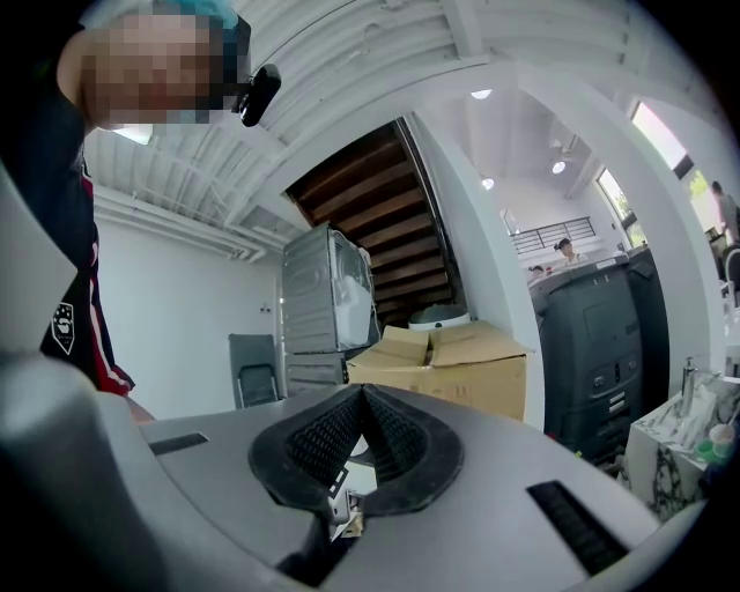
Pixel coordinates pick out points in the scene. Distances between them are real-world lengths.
### If I drew a straight line from point (266,182) to point (374,300), how long would it be?
Roughly 1.42 m.

### Estimate the extra distance from the camera to point (423,229) compared with point (374,300).
0.39 m, approximately.

### How much distance lies between point (353,288) and point (467,253), point to point?
0.86 m or so.

### So how far away from us is point (266,182) in this picture?
About 1.27 m.

